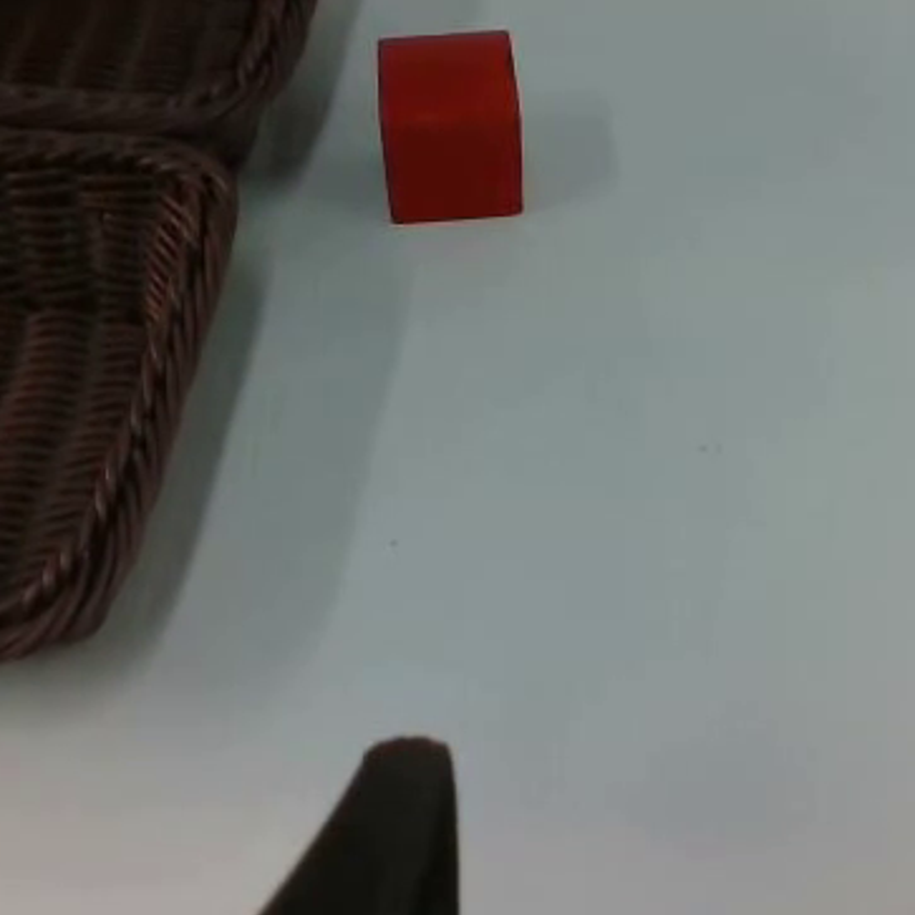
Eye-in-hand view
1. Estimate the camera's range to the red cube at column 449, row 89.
54.5 centimetres.
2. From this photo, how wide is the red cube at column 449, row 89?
4.9 centimetres.
